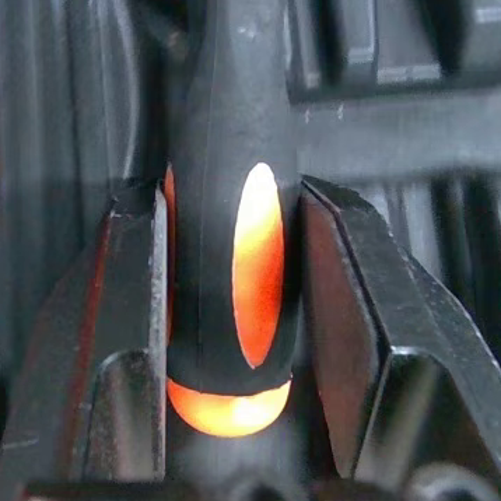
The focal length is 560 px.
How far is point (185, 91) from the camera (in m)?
0.084
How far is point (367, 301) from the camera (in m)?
0.064
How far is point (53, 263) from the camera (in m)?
0.094
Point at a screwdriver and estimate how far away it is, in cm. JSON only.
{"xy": [233, 181], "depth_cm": 7.9}
